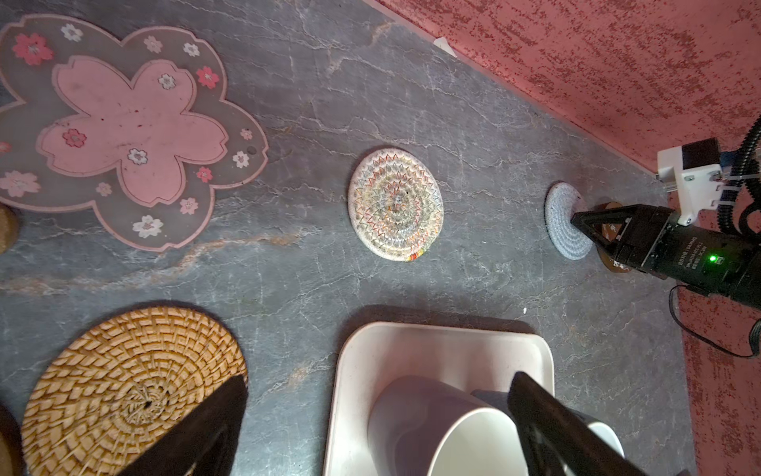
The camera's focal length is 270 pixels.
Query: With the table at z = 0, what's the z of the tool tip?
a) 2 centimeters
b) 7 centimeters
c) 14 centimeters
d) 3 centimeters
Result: c
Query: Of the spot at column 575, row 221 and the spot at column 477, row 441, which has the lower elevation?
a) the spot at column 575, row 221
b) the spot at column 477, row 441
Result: a
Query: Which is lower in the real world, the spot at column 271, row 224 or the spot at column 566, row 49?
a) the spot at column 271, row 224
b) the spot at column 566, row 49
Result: a
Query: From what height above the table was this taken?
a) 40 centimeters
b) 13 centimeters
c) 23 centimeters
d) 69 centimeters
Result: c
